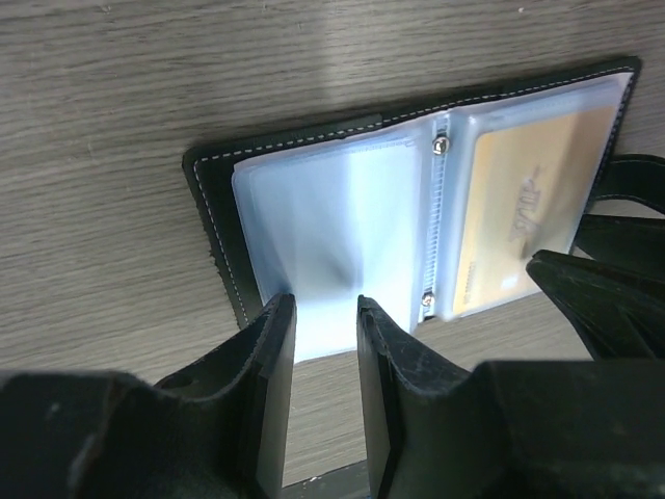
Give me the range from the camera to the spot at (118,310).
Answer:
13.8 centimeters
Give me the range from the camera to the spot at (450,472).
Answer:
4.7 centimeters
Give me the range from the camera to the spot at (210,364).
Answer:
8.2 centimeters
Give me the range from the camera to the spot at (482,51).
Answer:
12.4 centimeters
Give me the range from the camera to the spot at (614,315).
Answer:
14.4 centimeters
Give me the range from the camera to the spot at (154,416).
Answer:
3.8 centimeters
